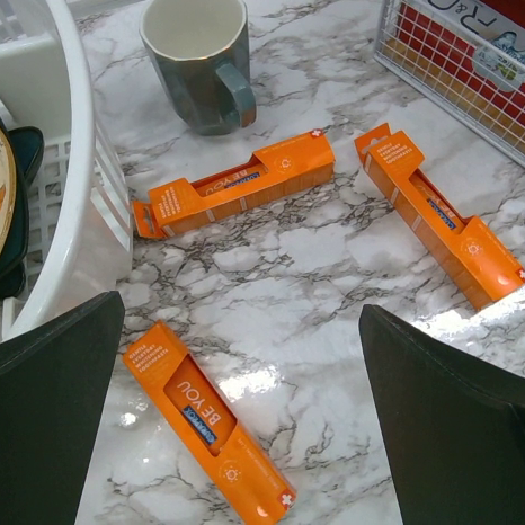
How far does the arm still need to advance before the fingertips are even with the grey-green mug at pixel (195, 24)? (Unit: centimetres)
Around 29.0 centimetres forward.
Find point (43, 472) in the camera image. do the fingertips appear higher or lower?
The fingertips are higher in the camera image.
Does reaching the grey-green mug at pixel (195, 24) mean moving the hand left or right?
The answer is left.
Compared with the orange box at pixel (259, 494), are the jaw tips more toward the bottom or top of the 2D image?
The jaw tips are closer to the top edge than the orange box at pixel (259, 494).
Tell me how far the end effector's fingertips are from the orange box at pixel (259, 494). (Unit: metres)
Looks like 0.194 metres.
